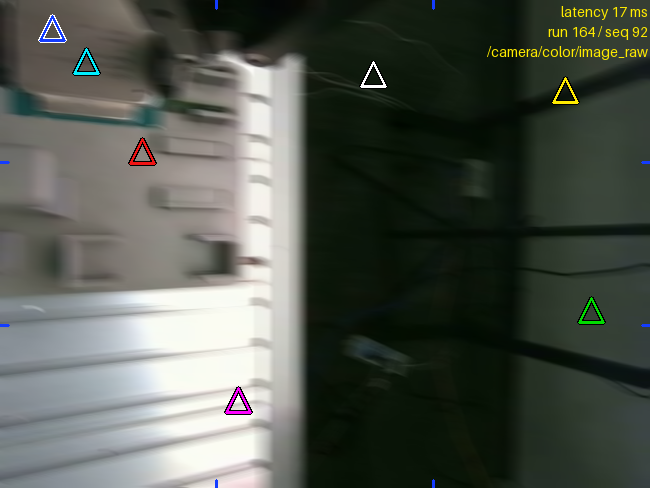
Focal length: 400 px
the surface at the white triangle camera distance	1.3 meters.
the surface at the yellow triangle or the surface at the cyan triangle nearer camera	The surface at the cyan triangle.
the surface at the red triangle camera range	0.3 meters.
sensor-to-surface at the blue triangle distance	0.1 meters.
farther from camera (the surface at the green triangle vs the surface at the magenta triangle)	The surface at the green triangle.
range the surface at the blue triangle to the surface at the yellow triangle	1.6 meters.
